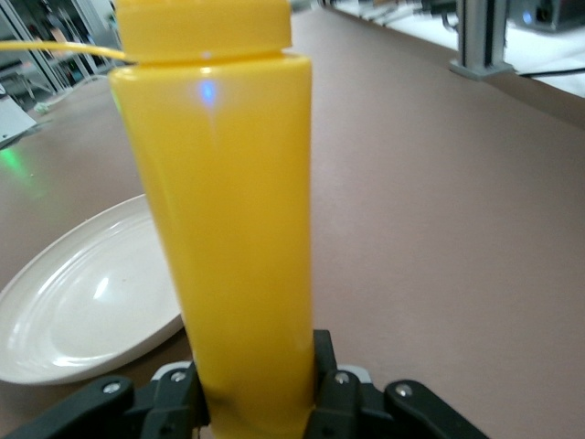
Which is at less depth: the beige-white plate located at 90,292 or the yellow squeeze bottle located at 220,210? It's the yellow squeeze bottle.
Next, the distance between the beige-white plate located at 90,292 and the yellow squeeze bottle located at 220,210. Just about 25.3 centimeters.
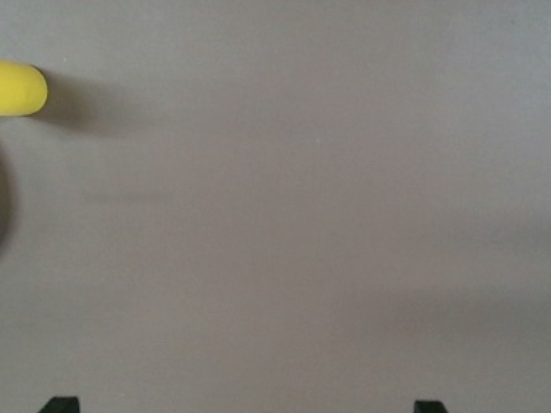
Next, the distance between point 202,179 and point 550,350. Just about 39.5 centimeters.
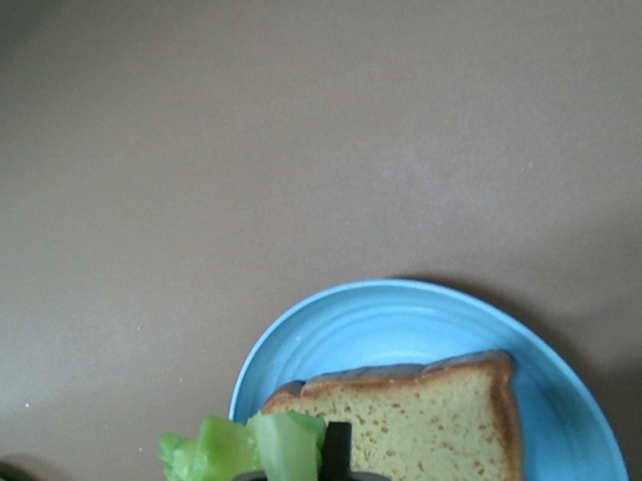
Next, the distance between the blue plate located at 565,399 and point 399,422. Just about 7.3 centimeters.
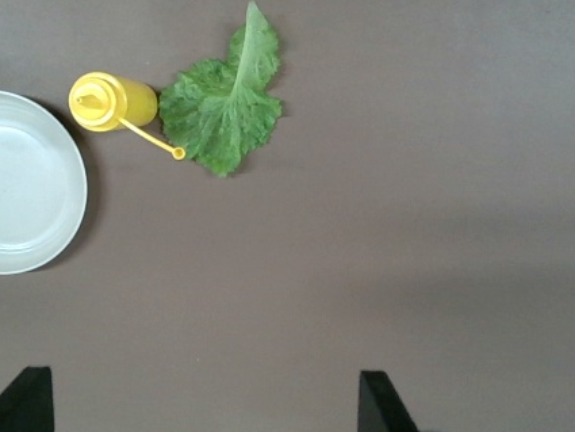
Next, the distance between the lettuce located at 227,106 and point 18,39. Just about 23.5 centimeters.
